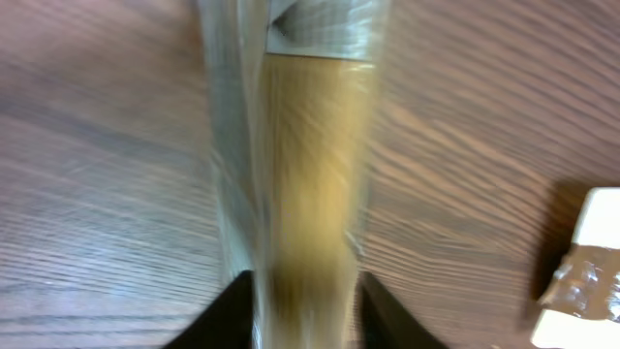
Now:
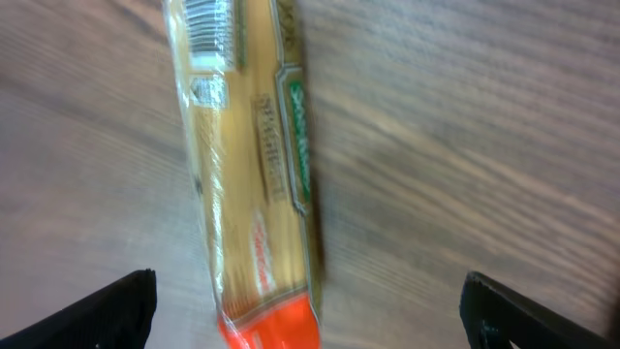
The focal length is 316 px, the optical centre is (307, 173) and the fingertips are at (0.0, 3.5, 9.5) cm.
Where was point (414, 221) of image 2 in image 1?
[396, 196]
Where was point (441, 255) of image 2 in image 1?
[417, 225]
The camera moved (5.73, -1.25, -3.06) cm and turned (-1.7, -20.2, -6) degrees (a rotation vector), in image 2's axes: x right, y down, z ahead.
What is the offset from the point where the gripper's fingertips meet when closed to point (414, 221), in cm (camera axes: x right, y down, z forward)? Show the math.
In image 1: (396, 196)
Lens distortion: small
Corrected for the turn = (396, 196) rotated by (1.7, 20.2, 6) degrees = (532, 207)
Shift in x = 532 − 414 = 118 px
Pixels from centre = 532 − 307 = 225 px
Depth = (focal length × move right − pixels from centre × move ahead) ÷ shift = (316 × 5.73 − 225 × (-3.06)) ÷ 118 = (1810.68 − (-688.5)) ÷ 118 = 2499.18 ÷ 118 = 21.2 cm
Right of the camera = (x − centre x) × depth ÷ focal length = (414 − 307) × 21.2 ÷ 316 = 7.2 cm
Down from the camera = (y − centre y) × depth ÷ focal length = (221 − 173) × 21.2 ÷ 316 = 3.2 cm
From the fingertips = (right, down, depth) − fingertips = (7.2, 3.2, 21.2) − (0.0, 3.5, 9.5) = (7.2, -0.3, 11.7) cm
If I closed now, would that point be between the fingertips? no
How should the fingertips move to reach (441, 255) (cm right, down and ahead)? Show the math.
In image 1: (417, 225)
Lens distortion: small
Corrected for the turn = (417, 225) rotated by (1.7, 20.2, 6) degrees = (557, 246)
Shift in x = 557 − 441 = 116 px
Pixels from centre = 557 − 307 = 250 px
Depth = (focal length × move right − pixels from centre × move ahead) ÷ shift = (316 × 5.73 − 250 × (-3.06)) ÷ 116 = (1810.68 − (-765)) ÷ 116 = 2575.68 ÷ 116 = 22.2 cm
Right of the camera = (x − centre x) × depth ÷ focal length = (441 − 307) × 22.2 ÷ 316 = 9.4 cm
Down from the camera = (y − centre y) × depth ÷ focal length = (255 − 173) × 22.2 ÷ 316 = 5.8 cm
From the fingertips = (right, down, depth) − fingertips = (9.4, 5.8, 22.2) − (0.0, 3.5, 9.5) = (9.4, 2.3, 12.7) cm
If I closed now, would that point be between the fingertips? no
